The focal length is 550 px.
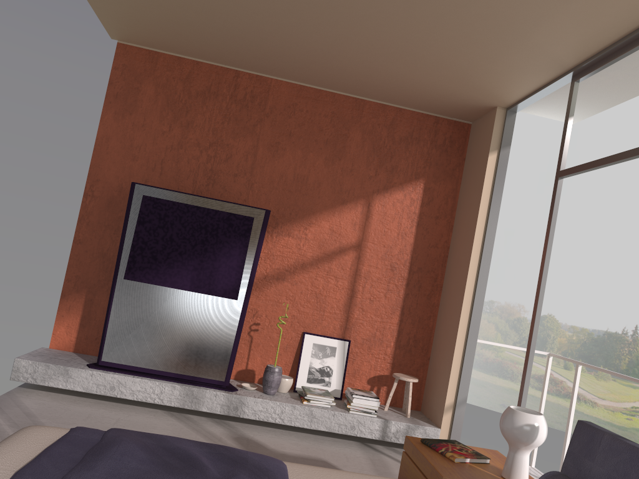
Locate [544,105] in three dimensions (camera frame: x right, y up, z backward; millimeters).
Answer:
(1926, 1146, -4739)

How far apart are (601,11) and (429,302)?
118 inches

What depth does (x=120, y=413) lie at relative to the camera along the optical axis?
4389mm

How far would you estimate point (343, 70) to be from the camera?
4806mm

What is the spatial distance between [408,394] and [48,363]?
305 cm

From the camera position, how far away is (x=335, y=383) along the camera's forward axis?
5170mm

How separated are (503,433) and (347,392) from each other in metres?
2.38

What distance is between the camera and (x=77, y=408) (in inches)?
169

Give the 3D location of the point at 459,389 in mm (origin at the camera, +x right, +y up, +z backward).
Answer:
(1209, -1295, -4776)

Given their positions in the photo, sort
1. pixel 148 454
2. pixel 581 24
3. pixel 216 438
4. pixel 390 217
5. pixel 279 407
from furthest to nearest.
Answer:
pixel 390 217 > pixel 279 407 > pixel 216 438 > pixel 581 24 > pixel 148 454

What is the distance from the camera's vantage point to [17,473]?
172 cm

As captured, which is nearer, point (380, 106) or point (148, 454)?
point (148, 454)

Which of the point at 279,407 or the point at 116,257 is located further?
the point at 116,257

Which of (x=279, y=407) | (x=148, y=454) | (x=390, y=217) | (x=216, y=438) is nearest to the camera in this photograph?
(x=148, y=454)

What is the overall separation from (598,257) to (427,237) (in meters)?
16.8

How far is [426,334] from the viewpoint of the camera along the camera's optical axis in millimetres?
5382

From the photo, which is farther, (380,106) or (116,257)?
(380,106)

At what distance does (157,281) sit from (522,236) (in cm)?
1885

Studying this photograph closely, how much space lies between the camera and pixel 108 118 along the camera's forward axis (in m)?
5.11

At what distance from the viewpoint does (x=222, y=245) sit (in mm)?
4775

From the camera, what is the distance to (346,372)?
5195mm

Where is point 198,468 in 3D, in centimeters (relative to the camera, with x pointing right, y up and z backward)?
(-43, -82, -197)

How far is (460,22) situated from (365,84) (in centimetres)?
153
